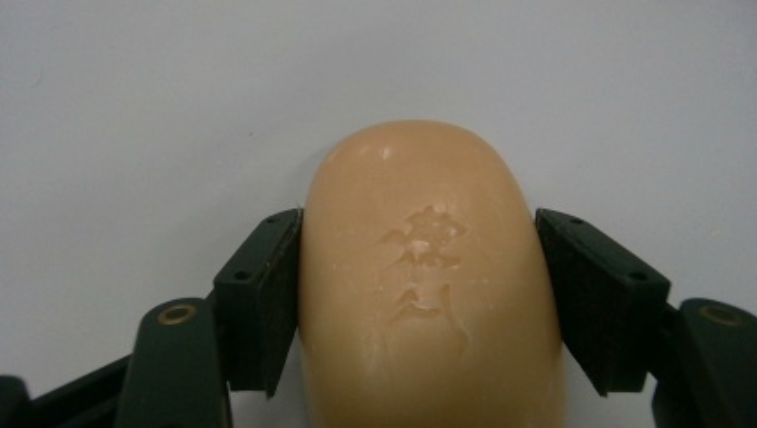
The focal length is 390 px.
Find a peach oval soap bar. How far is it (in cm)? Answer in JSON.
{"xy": [429, 330], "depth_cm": 6.8}
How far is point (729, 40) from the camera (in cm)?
13.8
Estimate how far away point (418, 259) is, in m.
0.074
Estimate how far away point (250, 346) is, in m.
0.068
